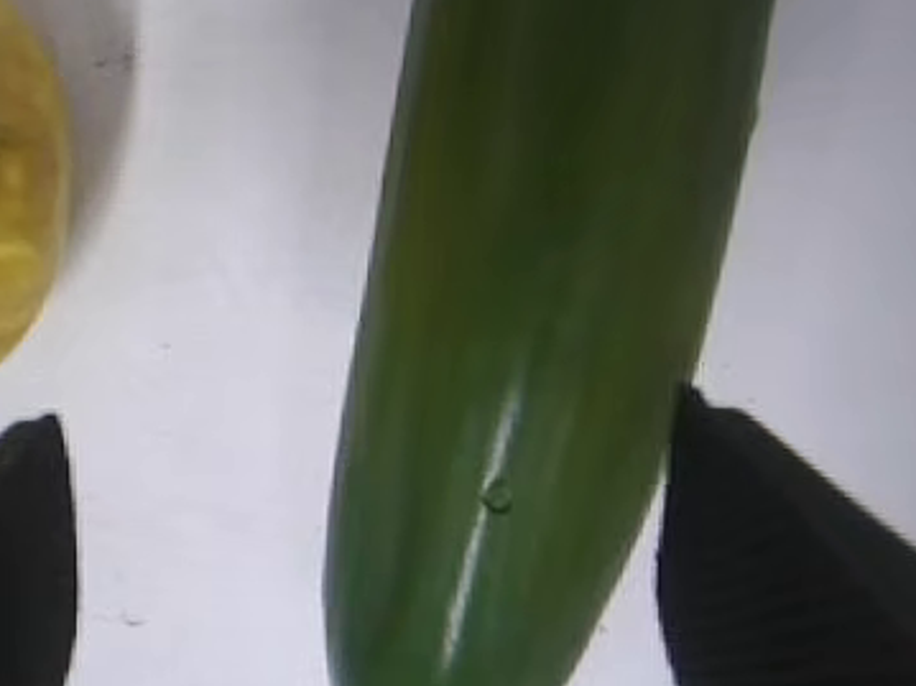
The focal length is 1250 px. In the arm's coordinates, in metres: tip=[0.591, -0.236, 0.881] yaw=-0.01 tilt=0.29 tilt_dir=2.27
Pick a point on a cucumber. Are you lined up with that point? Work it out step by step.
Cucumber: pixel (567, 205)
Where the gripper would land: (428, 354)
Error right in the image ≈ 0.018 m
Error up in the image ≈ 0.021 m
Image right, in the arm's axes = (cos(yaw), sin(yaw)) = (cos(-0.01), sin(-0.01)) = (1.000, -0.010)
Image up, in the arm's axes = (-sin(yaw), cos(yaw)) = (0.010, 1.000)
Move = error right · image right + error up · image up = 0.018 · (1.000, -0.010) + 0.021 · (0.010, 1.000) = (0.018, 0.021) m
Target = tip + move = (0.591, -0.236) + (0.018, 0.021) = (0.609, -0.215) m
Length of the move = √(0.018² + 0.021²) = 0.028 m
Lined up (within 0.02 m)? 0.028 ≥ 0.02, so no
